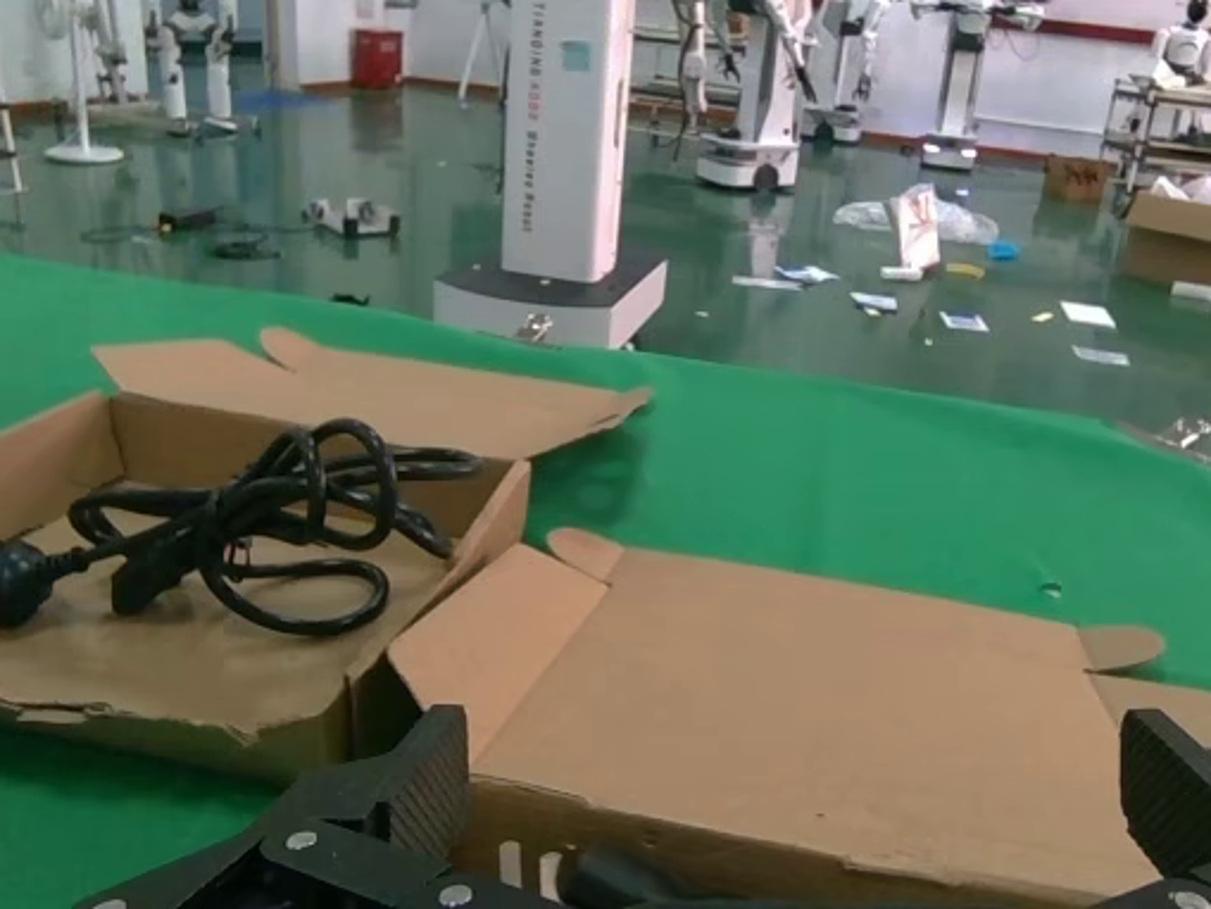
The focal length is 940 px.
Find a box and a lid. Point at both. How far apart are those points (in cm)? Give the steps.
Box: at (251, 688), depth ~ 38.1 cm
Lid: at (419, 403), depth ~ 63.0 cm
Difference across the image ~ 10.3 cm
Depth difference = 63.0 - 38.1 = 24.9 cm
Total distance = sqrt(difference across the image**2 + depth difference**2) = sqrt(10.3**2 + 24.9**2) = 26.9 cm
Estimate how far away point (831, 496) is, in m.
0.59
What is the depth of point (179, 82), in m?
5.30
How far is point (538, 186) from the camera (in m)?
2.58
